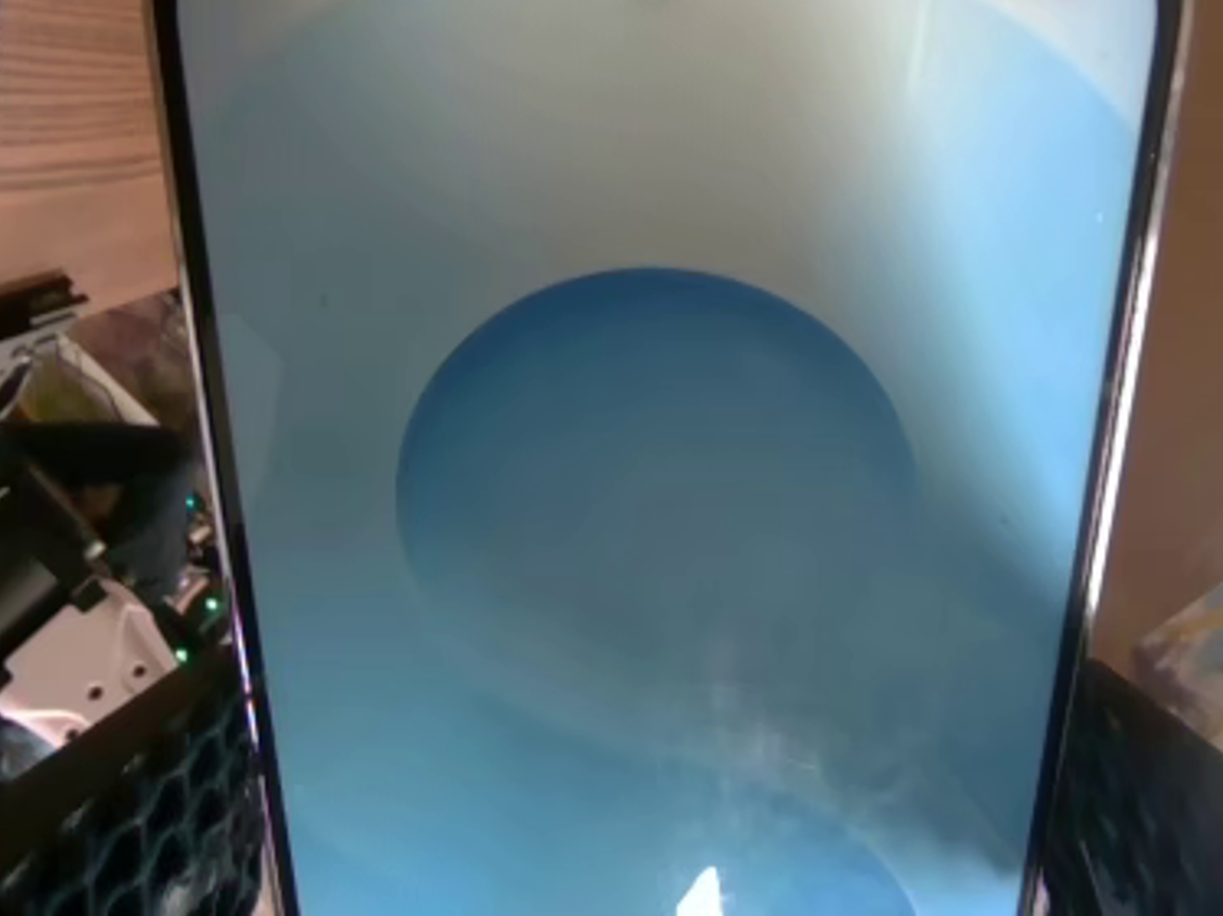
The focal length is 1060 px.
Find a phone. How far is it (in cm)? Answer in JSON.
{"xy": [668, 168], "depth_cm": 7.8}
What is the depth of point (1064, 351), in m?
0.080
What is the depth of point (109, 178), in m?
0.549
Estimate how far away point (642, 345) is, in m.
0.082
